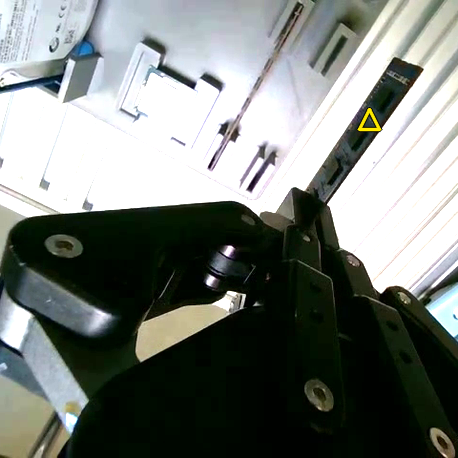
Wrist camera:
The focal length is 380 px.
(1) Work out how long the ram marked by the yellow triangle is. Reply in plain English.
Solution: It comes to about 6.0 cm.
